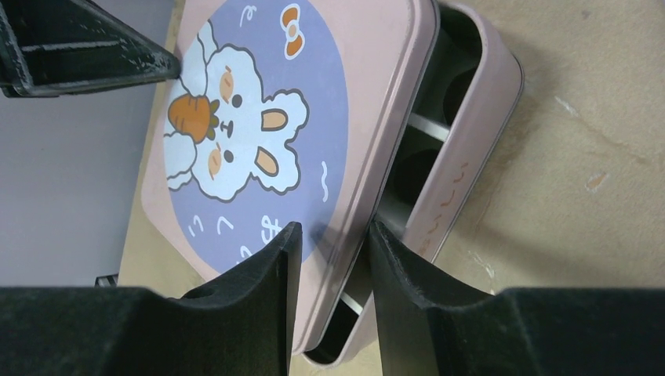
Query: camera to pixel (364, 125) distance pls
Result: 133 millimetres
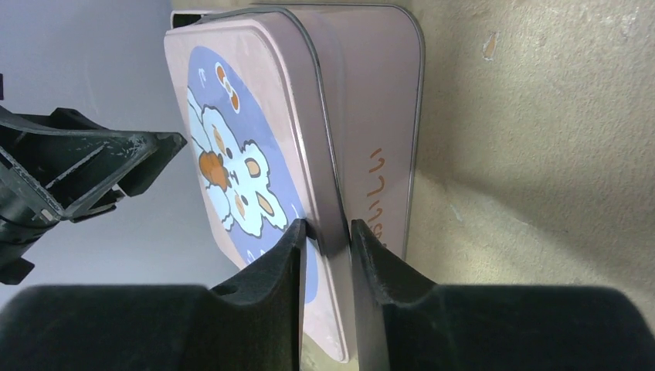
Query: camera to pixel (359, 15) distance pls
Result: 126 millimetres
